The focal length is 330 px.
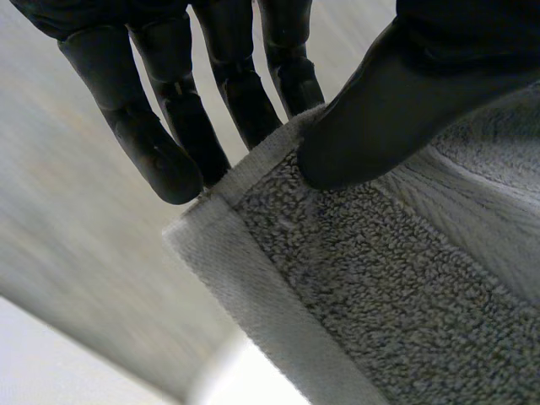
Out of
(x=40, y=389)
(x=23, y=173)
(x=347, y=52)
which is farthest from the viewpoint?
(x=347, y=52)

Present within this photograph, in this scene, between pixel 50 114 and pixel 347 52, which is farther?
pixel 347 52

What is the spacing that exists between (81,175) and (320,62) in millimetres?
429

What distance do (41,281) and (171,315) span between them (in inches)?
8.00

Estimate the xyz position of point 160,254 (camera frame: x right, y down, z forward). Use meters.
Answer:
(-0.180, 0.080, 0.540)

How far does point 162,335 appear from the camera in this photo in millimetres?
554

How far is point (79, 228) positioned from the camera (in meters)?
0.507

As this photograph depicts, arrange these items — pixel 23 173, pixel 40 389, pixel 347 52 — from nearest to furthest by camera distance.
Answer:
1. pixel 40 389
2. pixel 23 173
3. pixel 347 52

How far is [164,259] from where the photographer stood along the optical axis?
543 millimetres

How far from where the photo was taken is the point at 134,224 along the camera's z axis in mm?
525

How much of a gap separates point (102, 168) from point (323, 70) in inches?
15.67

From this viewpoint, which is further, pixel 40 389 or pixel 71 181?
pixel 71 181

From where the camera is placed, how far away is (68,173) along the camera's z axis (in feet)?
1.627

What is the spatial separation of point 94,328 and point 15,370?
0.125 m

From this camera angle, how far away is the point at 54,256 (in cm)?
50.2

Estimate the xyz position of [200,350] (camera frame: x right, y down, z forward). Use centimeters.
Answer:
(-12.2, 25.2, 57.2)

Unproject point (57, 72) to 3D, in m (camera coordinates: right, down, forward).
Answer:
(-0.311, -0.194, 0.479)

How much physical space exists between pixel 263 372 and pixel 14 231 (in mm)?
430

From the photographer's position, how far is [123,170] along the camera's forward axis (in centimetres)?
51.4

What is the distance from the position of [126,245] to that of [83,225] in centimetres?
7.0

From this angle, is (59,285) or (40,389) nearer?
(40,389)

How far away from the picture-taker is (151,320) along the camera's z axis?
54.7cm

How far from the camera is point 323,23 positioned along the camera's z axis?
1.849 ft
